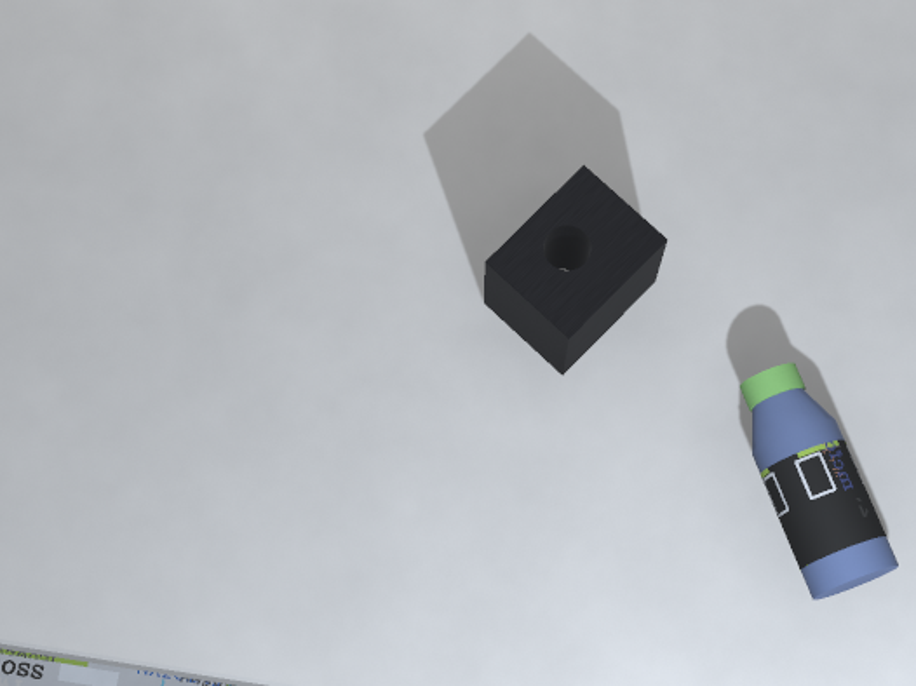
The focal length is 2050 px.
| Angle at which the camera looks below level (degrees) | 74° |
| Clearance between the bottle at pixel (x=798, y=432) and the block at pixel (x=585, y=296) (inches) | 2.8 inches |
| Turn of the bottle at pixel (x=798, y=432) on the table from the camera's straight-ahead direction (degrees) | 19° |
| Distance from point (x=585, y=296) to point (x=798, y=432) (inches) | 4.8 inches |
